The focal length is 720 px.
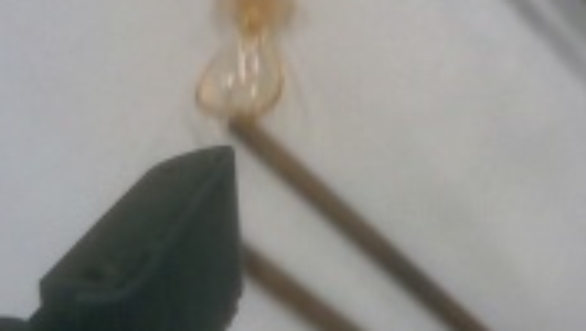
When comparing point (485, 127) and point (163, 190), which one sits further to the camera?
point (485, 127)

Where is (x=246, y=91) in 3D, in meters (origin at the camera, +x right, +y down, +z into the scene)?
(-0.014, -0.025, 0.244)

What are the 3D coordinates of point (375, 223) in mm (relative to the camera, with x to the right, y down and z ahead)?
(25, 17, 216)

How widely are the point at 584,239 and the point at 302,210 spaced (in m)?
0.085

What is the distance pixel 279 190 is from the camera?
0.738 ft

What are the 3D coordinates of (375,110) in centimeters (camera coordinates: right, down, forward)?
(2.8, -1.8, 23.5)

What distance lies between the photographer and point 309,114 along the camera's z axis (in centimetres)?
23.7

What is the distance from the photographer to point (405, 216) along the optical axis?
21.6cm

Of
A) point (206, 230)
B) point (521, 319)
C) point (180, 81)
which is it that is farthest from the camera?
point (180, 81)

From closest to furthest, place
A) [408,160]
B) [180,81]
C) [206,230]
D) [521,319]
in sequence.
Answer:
[206,230]
[521,319]
[408,160]
[180,81]

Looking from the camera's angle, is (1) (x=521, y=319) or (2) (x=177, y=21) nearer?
(1) (x=521, y=319)

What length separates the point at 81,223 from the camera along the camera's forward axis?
22.6cm

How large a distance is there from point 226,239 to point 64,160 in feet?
0.510

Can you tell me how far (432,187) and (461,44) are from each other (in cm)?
5.7

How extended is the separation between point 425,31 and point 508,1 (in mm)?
33

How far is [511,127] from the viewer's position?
0.227 m

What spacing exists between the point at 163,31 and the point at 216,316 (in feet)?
0.601

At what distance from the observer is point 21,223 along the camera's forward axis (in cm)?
22.9

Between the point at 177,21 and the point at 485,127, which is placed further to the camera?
the point at 177,21

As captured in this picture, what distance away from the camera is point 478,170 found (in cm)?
22.1

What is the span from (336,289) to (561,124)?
91 mm

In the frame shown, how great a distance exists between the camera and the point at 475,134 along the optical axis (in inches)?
8.94

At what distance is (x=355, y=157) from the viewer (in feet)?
0.747
